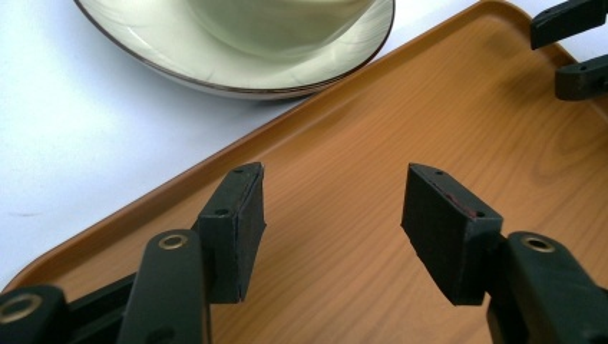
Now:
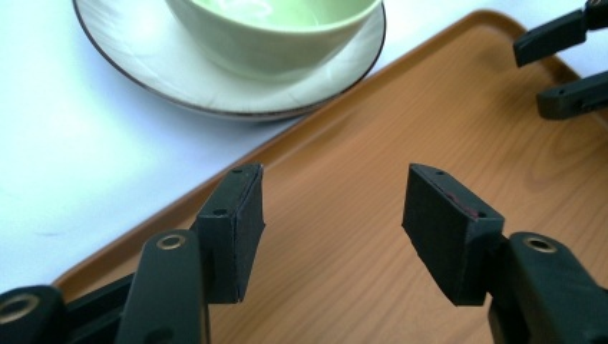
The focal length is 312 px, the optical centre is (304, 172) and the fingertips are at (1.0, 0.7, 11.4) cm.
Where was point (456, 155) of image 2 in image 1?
[462, 147]
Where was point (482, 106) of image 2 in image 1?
[489, 96]
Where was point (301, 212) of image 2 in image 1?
[302, 199]
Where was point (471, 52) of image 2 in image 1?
[479, 40]
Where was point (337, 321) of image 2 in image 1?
[338, 315]
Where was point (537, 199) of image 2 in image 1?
[542, 194]
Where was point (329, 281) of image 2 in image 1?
[330, 274]
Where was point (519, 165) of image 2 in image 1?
[525, 159]
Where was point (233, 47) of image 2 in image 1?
[235, 16]
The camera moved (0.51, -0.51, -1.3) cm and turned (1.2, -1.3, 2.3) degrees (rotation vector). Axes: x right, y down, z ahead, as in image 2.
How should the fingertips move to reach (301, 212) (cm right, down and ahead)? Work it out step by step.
In image 1: (302, 199)
Lens distortion: small
Corrected for the turn = (302, 199) rotated by (-1.2, 1.3, -2.3) degrees = (310, 206)
Disparity in x = 310 − 301 = 9 px, too small to triangulate
Depth by eye ≈ 20.7 cm
Right of the camera = (x − centre x) × depth ÷ focal length = (301 − 304) × 20.7 ÷ 312 = -0.2 cm
Down from the camera = (y − centre y) × depth ÷ focal length = (212 − 172) × 20.7 ÷ 312 = 2.7 cm
Offset = (right, down, depth) − fingertips = (-0.2, 2.7, 20.7) − (1.0, 0.7, 11.4) = (-1.2, 2.0, 9.3) cm
Between the fingers? no
